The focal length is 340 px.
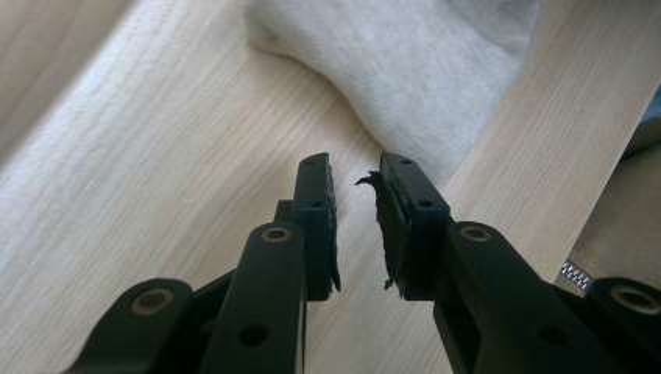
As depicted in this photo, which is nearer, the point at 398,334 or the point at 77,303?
the point at 77,303

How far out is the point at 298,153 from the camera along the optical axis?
0.123 m

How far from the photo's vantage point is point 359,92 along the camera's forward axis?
114 mm

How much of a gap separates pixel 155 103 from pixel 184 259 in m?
0.053

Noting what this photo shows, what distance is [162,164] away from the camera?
0.367 feet

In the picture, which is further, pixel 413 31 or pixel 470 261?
pixel 413 31

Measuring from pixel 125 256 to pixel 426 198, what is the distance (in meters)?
0.096

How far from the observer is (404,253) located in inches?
3.04

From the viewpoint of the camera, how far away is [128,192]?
0.359 ft

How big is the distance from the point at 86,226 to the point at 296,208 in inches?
3.00

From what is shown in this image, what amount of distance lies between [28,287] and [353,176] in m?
0.110

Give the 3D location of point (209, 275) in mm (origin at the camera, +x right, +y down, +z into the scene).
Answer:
(-41, 31, 116)

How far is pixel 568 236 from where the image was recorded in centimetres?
15.4

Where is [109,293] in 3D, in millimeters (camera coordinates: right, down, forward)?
(-71, 35, 109)

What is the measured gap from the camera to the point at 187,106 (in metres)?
0.113

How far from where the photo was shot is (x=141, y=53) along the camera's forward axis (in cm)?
11.0

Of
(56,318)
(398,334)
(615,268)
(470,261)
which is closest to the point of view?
(470,261)

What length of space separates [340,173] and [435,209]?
5.7 cm

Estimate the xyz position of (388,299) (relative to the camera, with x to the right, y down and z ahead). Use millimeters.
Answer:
(24, 45, 132)

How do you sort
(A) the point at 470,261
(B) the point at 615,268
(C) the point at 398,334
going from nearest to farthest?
(A) the point at 470,261, (C) the point at 398,334, (B) the point at 615,268

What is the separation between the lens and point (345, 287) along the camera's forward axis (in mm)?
128

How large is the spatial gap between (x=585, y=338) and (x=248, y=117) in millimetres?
106

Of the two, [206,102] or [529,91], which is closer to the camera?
[206,102]
